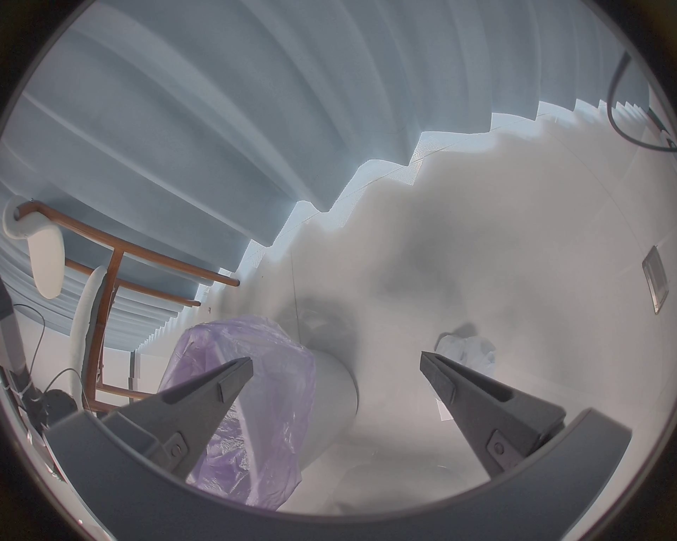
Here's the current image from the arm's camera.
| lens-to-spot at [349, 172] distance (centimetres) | 42.3 |
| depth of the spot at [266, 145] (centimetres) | 26.9 |
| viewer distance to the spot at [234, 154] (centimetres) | 32.8 |
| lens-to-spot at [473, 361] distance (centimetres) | 17.2 |
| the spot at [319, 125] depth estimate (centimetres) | 30.5 |
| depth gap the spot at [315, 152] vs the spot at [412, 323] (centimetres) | 4.9 |
